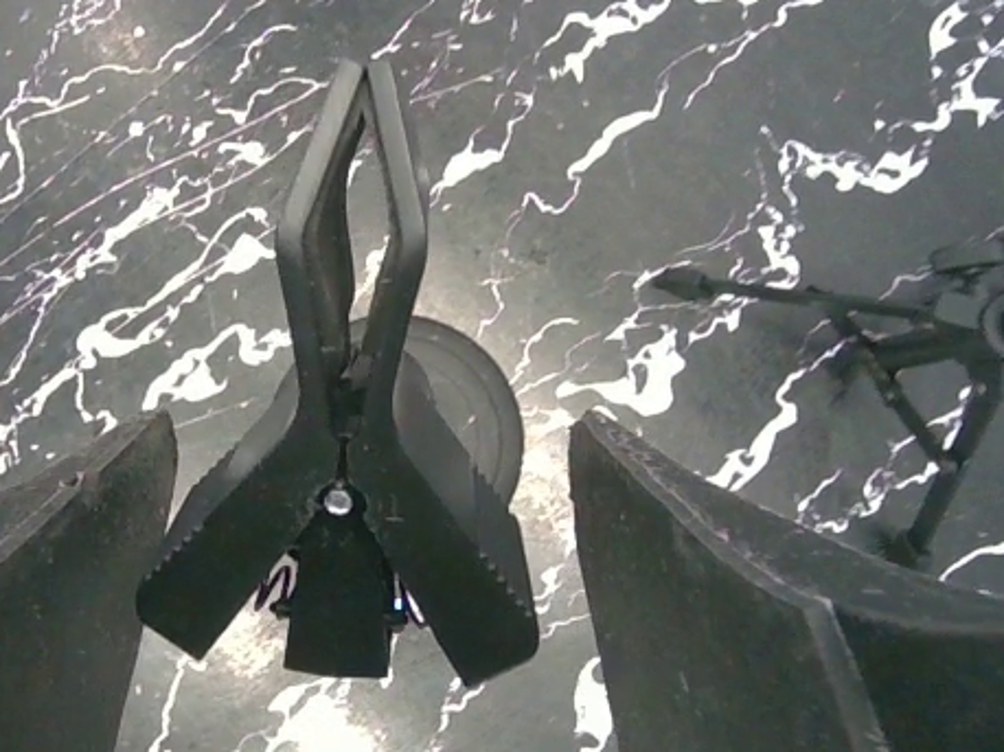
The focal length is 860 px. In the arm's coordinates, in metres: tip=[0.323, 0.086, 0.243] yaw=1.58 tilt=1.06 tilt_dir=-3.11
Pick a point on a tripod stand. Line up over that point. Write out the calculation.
Tripod stand: pixel (980, 314)
Going straight down, the gripper lands at: (367, 432)
Error right in the picture ~ 0.195 m
Error up in the picture ~ 0.046 m
Picture right, in the arm's axes = (cos(yaw), sin(yaw)) = (cos(1.58), sin(1.58)) = (-0.009, 1.000)
Picture up, in the arm's axes = (-sin(yaw), cos(yaw)) = (-1.000, -0.009)
Move = error right * picture right + error up * picture up = 0.195 * (-0.009, 1.000) + 0.046 * (-1.000, -0.009) = (-0.048, 0.195) m
Goal = tip + move = (0.323, 0.086) + (-0.048, 0.195) = (0.275, 0.281) m
Distance to move = sqrt((-0.048)**2 + 0.195**2) = 0.201 m
Lined up already (within 0.02 m)? 0.201 >= 0.02, so no
